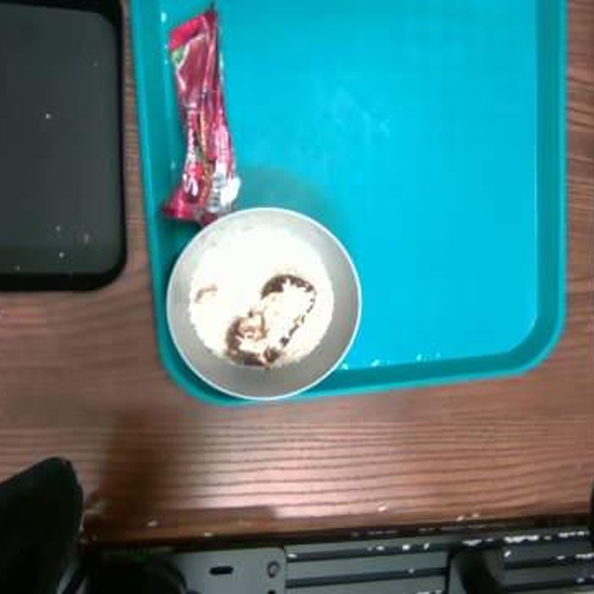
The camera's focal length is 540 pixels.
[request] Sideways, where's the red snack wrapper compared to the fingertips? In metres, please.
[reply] 0.083 left
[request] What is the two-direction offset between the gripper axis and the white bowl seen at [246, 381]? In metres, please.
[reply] 0.059 left and 0.128 down
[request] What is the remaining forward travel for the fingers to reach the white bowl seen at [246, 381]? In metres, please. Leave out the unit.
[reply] 0.216
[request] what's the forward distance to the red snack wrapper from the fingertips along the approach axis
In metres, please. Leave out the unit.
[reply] 0.250
